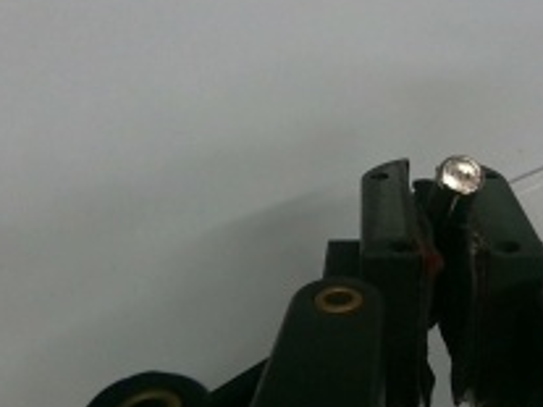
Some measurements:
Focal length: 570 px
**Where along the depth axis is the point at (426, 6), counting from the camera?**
In camera coordinates, the point at (426, 6) has a depth of 0.169 m.

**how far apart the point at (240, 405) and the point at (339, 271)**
The direct distance between the point at (240, 405) and the point at (339, 271) works out to 0.029 m.

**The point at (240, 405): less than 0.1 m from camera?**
Yes.

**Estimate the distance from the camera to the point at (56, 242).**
From the lens, the point at (56, 242) is about 0.149 m away.

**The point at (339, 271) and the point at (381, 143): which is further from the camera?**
Between the point at (339, 271) and the point at (381, 143), the one lying at greater depth is the point at (381, 143).

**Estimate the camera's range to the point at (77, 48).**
From the lens, the point at (77, 48) is about 0.173 m away.

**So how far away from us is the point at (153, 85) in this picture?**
The point at (153, 85) appears at a camera distance of 0.166 m.

